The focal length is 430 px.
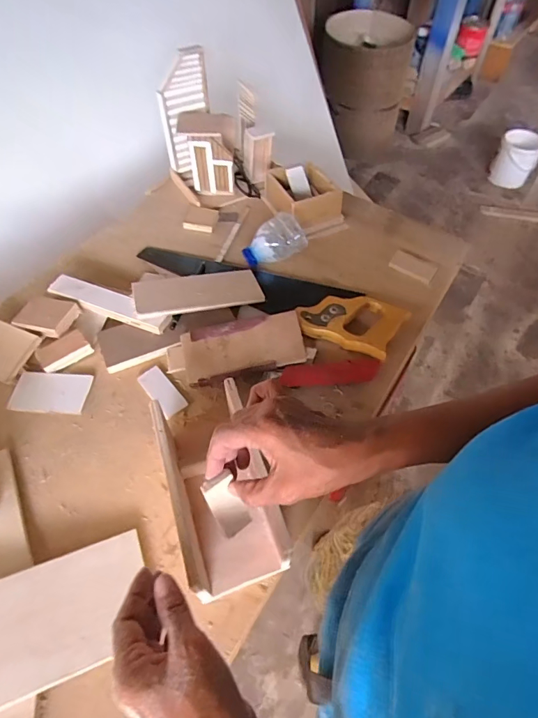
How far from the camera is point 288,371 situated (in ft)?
1.712

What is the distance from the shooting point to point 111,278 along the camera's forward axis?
639mm

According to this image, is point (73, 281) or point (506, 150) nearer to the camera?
point (73, 281)

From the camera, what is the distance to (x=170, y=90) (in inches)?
26.28

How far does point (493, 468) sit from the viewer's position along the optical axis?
0.218m

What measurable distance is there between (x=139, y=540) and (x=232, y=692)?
20.9 cm

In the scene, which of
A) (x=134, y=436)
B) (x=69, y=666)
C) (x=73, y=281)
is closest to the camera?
(x=69, y=666)

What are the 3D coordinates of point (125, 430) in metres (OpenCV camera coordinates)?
(-0.167, 0.083, 0.495)

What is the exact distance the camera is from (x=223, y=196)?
0.737m

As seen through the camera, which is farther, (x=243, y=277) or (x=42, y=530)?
(x=243, y=277)

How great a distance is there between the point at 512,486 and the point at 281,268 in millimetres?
487

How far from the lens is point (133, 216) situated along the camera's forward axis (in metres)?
0.722

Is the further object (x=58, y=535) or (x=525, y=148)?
(x=525, y=148)

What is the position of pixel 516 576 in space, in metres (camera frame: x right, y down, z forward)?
(0.106, 0.093, 0.183)

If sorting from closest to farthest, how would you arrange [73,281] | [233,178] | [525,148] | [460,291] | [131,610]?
[131,610] < [73,281] < [233,178] < [460,291] < [525,148]

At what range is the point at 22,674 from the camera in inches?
13.79

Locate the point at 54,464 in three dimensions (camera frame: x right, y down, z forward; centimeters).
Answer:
(-23.8, 11.7, 47.3)

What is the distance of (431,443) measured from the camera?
1.007ft

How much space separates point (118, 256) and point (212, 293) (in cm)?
19.5

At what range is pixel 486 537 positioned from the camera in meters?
0.202

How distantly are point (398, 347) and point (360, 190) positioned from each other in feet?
5.170

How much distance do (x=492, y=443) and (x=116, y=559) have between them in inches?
13.90

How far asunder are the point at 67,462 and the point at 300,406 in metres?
0.302
